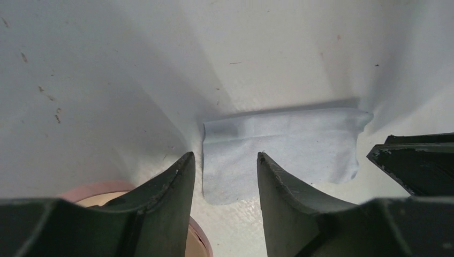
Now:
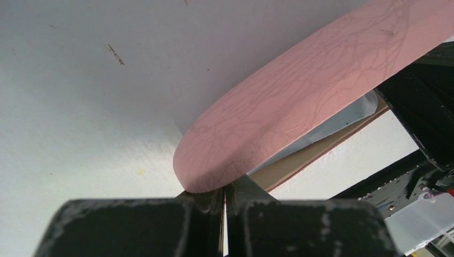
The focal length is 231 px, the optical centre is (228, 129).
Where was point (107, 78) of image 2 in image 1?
out of view
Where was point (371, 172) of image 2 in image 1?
out of view
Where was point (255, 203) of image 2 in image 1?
on the gripper
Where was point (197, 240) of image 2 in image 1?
on the gripper
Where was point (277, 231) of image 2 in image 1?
on the gripper
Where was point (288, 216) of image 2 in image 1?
on the gripper
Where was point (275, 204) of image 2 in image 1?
on the gripper
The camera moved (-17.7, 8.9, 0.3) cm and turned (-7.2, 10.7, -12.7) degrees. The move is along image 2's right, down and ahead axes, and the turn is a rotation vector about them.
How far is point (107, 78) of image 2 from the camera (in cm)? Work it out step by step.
In image 1: out of view, so can't triangulate
Depth: about 11.0 cm
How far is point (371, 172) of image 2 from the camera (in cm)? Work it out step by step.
In image 1: out of view, so can't triangulate
Depth: about 27.9 cm
